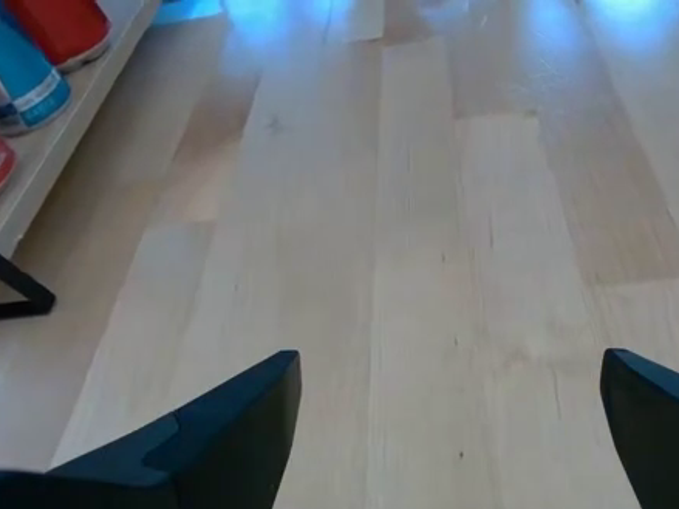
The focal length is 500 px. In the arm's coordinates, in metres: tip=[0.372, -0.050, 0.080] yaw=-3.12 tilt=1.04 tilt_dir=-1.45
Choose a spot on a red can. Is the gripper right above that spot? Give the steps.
Red can: pixel (67, 23)
Spot straight below the gripper: (467, 492)
Gap right in the image ≈ -0.218 m
Gap up in the image ≈ 0.267 m
Image right, in the arm's axes = (cos(yaw), sin(yaw)) = (cos(-3.12), sin(-3.12)) = (-1.000, -0.022)
Image up, in the arm's axes = (-sin(yaw), cos(yaw)) = (0.022, -1.000)
Move = gap right * image right + gap up * image up = -0.218 * (-1.000, -0.022) + 0.267 * (0.022, -1.000) = (0.224, -0.262) m
New position = tip + move = (0.372, -0.050) + (0.224, -0.262) = (0.596, -0.312) m
Length of the move = sqrt(0.224^2 + (-0.262)^2) = 0.345 m
Lined up (within 0.02 m)? 0.345 >= 0.02, so no
